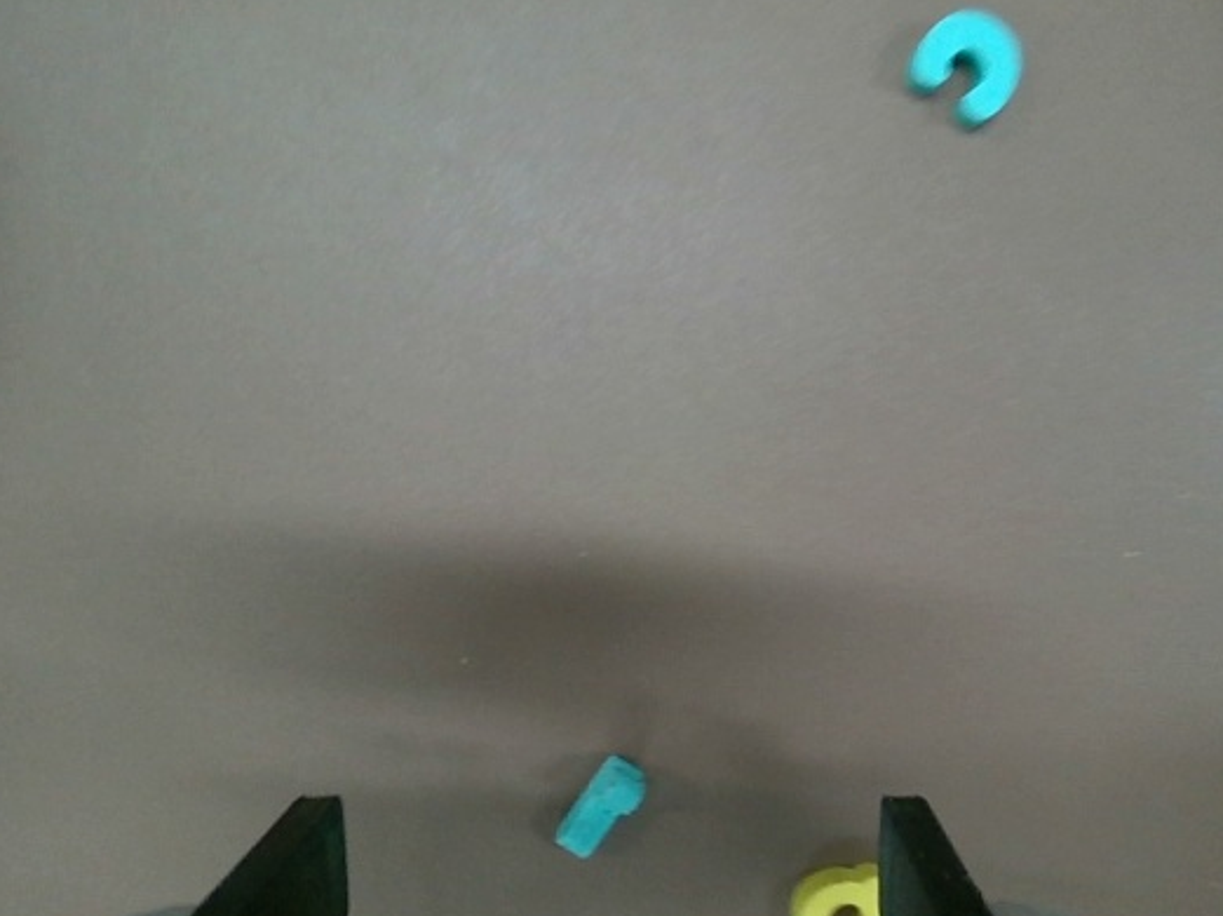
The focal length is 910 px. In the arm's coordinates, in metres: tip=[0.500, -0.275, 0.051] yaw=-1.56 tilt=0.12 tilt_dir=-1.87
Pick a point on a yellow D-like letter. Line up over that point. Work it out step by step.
Yellow D-like letter: at (834, 903)
Spot straight below the gripper: (602, 696)
Error right in the image ~ 0.056 m
Error up in the image ~ -0.055 m
Image right, in the arm's axes = (cos(yaw), sin(yaw)) = (cos(-1.56), sin(-1.56)) = (0.011, -1.000)
Image up, in the arm's axes = (-sin(yaw), cos(yaw)) = (1.000, 0.011)
Move = error right * image right + error up * image up = 0.056 * (0.011, -1.000) + (-0.055) * (1.000, 0.011) = (-0.054, -0.057) m
Target = tip + move = (0.500, -0.275) + (-0.054, -0.057) = (0.446, -0.332) m
Length of the move = sqrt((-0.054)**2 + (-0.057)**2) = 0.079 m
Already lined up (within 0.02 m)? 0.079 >= 0.02, so no
